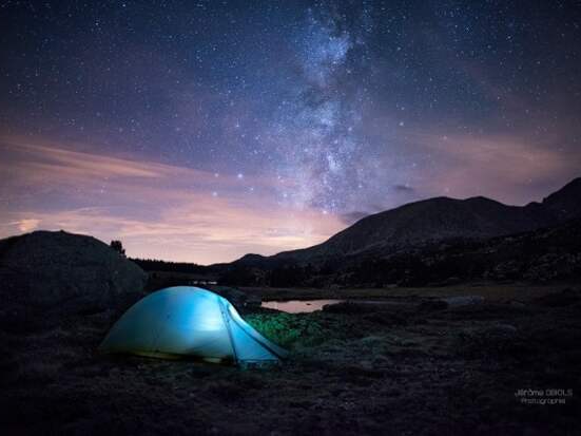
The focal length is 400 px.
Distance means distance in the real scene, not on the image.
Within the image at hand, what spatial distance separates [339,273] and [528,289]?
44.2m

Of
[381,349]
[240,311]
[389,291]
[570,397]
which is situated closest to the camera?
[570,397]

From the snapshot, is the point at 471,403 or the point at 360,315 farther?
the point at 360,315

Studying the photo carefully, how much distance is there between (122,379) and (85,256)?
11.1 metres

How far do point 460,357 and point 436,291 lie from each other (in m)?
33.1

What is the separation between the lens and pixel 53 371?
30.2 feet

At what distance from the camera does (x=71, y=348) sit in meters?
11.5

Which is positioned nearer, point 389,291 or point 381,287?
point 389,291

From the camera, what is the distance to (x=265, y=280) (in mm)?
75533

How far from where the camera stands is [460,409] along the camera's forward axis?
7.17 m

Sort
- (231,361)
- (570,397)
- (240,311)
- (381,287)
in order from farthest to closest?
(381,287), (240,311), (231,361), (570,397)

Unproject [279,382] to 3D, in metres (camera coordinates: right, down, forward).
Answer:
(-0.24, 3.86, 9.31)

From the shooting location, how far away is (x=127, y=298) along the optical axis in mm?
19242

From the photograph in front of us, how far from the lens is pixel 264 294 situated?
51799 millimetres

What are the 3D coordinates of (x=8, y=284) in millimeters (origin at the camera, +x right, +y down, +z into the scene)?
(-11116, 2635, 16030)

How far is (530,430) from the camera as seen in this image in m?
6.01

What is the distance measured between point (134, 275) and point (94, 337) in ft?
23.9

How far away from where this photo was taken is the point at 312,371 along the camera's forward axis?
10555mm

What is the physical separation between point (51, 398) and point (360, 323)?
44.9 ft

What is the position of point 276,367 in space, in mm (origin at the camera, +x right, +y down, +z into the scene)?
(-365, 4044, 10731)

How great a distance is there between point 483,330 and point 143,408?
11.9 meters

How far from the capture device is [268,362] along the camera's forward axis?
11.0 metres

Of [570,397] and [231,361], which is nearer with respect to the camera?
[570,397]
